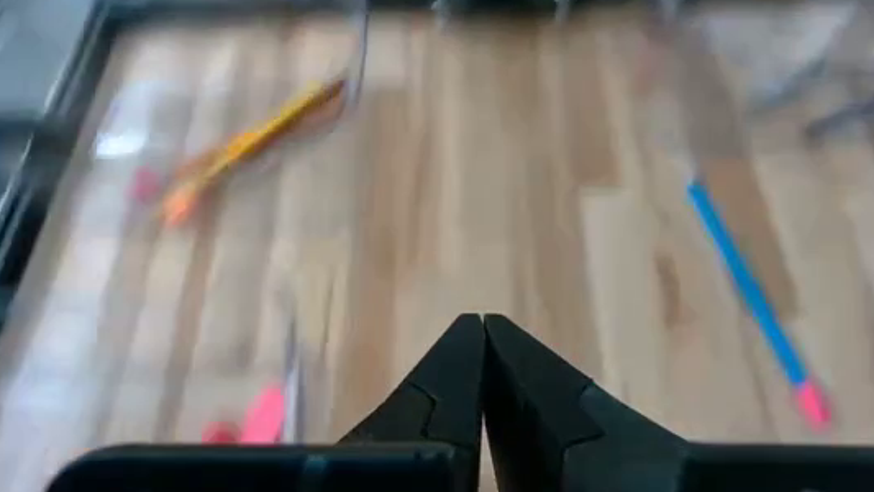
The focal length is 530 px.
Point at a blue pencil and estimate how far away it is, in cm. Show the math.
Position in the image: (807, 392)
Opposite edges: (693, 179), (822, 423)
Size in the image = √((822 − 693)² + (423 − 179)²) = 276 px
Real size ≈ 17.7 cm
Depth = focal length × real size ÷ size in the image = 530 × 17.7 ÷ 276 = 34.0 cm
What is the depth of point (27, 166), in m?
0.421
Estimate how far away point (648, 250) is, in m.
0.367
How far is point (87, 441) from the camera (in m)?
0.329
